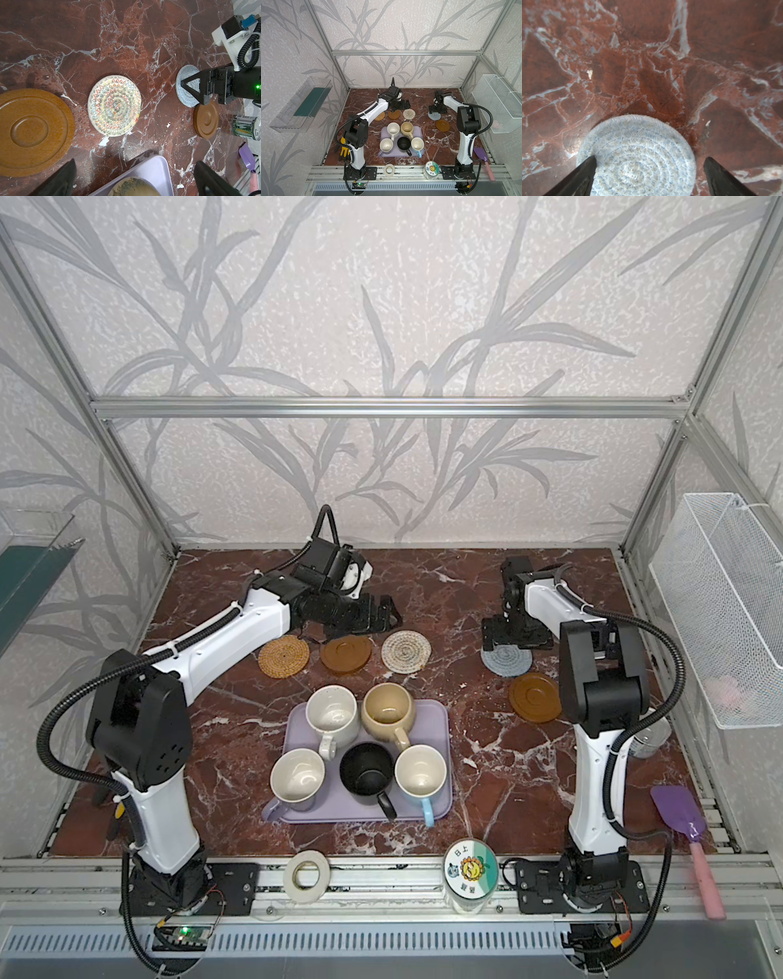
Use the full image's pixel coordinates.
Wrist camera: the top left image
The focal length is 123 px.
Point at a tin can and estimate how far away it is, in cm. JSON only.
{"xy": [247, 127], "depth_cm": 40.7}
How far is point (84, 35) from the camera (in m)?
0.208
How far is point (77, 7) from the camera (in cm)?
20.2
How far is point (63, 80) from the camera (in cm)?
19.3
